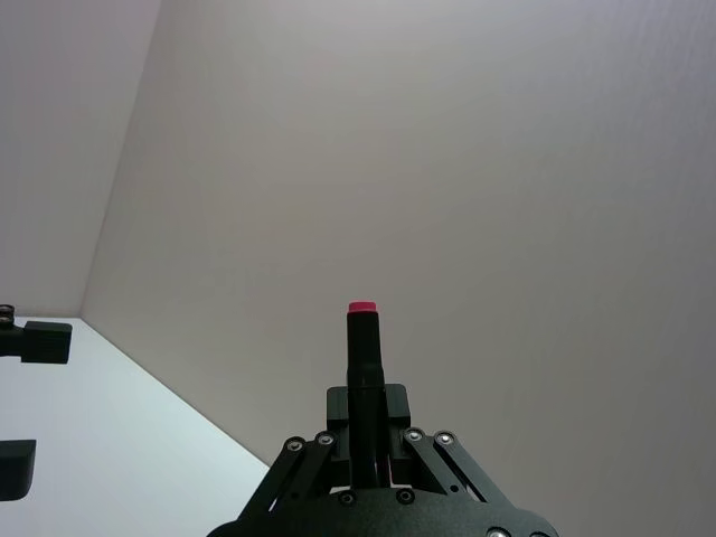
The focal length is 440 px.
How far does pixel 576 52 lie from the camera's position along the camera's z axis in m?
0.367

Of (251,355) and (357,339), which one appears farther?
(251,355)

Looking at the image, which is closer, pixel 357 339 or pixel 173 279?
pixel 357 339

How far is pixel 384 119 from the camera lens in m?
0.470

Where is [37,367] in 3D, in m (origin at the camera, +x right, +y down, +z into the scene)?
(-0.421, 0.131, 0.578)

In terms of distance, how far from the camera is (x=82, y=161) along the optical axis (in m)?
0.713

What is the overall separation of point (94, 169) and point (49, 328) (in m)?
0.635

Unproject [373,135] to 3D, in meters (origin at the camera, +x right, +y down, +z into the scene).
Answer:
(0.019, -0.144, 0.477)

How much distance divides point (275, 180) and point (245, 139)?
3.42 inches

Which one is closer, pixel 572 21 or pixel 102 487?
pixel 572 21

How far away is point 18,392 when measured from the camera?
1.674ft

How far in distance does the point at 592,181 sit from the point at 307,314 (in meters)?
0.317

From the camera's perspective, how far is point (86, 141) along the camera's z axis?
2.324 ft

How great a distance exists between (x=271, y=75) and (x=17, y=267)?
1.687 feet

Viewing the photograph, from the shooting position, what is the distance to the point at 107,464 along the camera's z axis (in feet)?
1.432

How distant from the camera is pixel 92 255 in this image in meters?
0.776

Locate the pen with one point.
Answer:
[364,352]

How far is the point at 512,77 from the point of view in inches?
15.57
